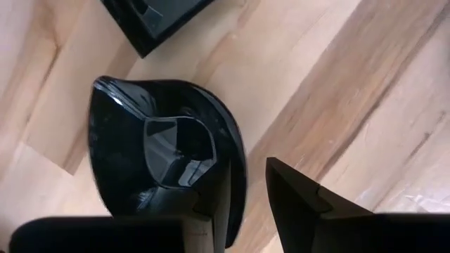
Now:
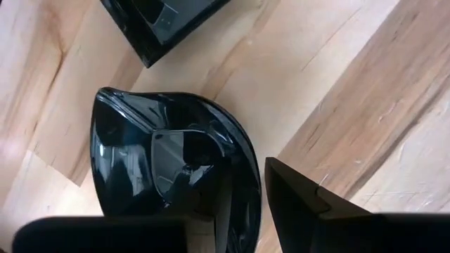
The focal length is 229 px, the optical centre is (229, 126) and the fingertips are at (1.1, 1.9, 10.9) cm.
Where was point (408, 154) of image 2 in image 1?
[371, 132]
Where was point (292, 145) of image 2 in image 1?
[273, 128]
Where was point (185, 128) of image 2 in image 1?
[176, 115]
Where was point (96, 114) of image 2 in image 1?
[94, 102]
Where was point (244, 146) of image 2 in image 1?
[232, 130]
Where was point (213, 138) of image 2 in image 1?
[203, 123]
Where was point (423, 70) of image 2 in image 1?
[381, 60]
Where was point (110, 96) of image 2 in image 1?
[107, 84]
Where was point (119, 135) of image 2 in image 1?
[115, 122]
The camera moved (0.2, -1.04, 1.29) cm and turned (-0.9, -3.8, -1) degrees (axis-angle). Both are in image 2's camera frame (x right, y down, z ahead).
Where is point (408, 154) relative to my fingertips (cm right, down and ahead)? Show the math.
In image 1: (371, 132)
Lens distortion: small
Without the rotation = (371, 132) rotated by (0.9, 3.8, 1) degrees = (393, 131)
Shift in y = 131 - 154 = -23 px
Pixels from centre = 131 - 126 = 5 px
Depth = (focal length * move down - pixels from centre * move ahead) / shift = (229 * (-1.04) - 5 * 1.29) / (-23) = (-238.16 - 6.45) / (-23) = -244.61 / (-23) = 10.6 cm
Right of the camera = (x - centre x) * depth / focal length = (408 - 229) * 10.6 / 229 = 8.3 cm
Down from the camera = (y - centre y) * depth / focal length = (154 - 126) * 10.6 / 229 = 1.3 cm
From the fingertips = (right, down, depth) - fingertips = (8.3, 1.3, 10.6) - (1.1, 1.9, 10.9) = (7.2, -0.6, -0.3) cm
Between the fingers? no
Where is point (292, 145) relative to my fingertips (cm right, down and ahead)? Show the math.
In image 1: (273, 128)
Lens distortion: small
Without the rotation = (273, 128) rotated by (0.9, 3.8, 1) degrees = (289, 125)
Shift in y = 125 - 145 = -20 px
Pixels from centre = 125 - 126 = -1 px
Depth = (focal length * move down - pixels from centre * move ahead) / shift = (229 * (-1.04) - (-1) * 1.29) / (-20) = (-238.16 - (-1.29)) / (-20) = -236.87 / (-20) = 11.8 cm
Right of the camera = (x - centre x) * depth / focal length = (292 - 229) * 11.8 / 229 = 3.2 cm
Down from the camera = (y - centre y) * depth / focal length = (145 - 126) * 11.8 / 229 = 1.0 cm
From the fingertips = (right, down, depth) - fingertips = (3.2, 1.0, 11.8) - (1.1, 1.9, 10.9) = (2.1, -0.9, 0.9) cm
Between the fingers? maybe
